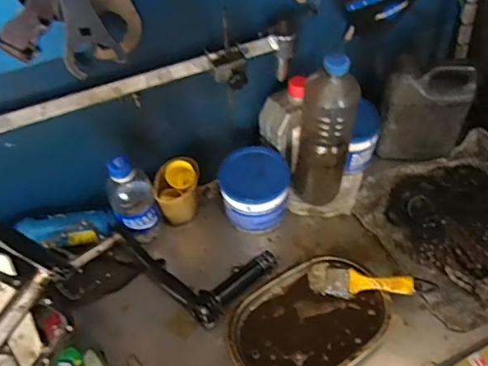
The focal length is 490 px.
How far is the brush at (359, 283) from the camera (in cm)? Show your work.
Opposite edges: (308, 270), (434, 290)
Real size parallel to the image plane ≈ 17.5 cm
Size in the image = √((434 − 308)² + (290 − 270)²) = 128 px
Distance = focal length × real size / size in the image = 490 × 17.5 / 128 = 67.0 cm
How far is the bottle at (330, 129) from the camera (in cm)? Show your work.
Opposite edges: (338, 52), (317, 206)
Real size parallel to the image plane ≈ 22.3 cm
Size in the image = √((338 − 317)² + (206 − 52)²) = 155 px
Distance = focal length × real size / size in the image = 490 × 22.3 / 155 = 70.5 cm
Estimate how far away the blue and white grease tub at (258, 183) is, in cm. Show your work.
Opposite edges: (253, 145), (253, 232)
Real size parallel to the image plane ≈ 13.2 cm
Size in the image = 232 − 145 = 87 px
Distance = focal length × real size / size in the image = 490 × 13.2 / 87 = 74.3 cm
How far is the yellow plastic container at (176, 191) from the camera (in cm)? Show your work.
Opposite edges: (177, 157), (177, 225)
Real size parallel to the image plane ≈ 10.5 cm
Size in the image = 225 − 157 = 68 px
Distance = focal length × real size / size in the image = 490 × 10.5 / 68 = 75.7 cm
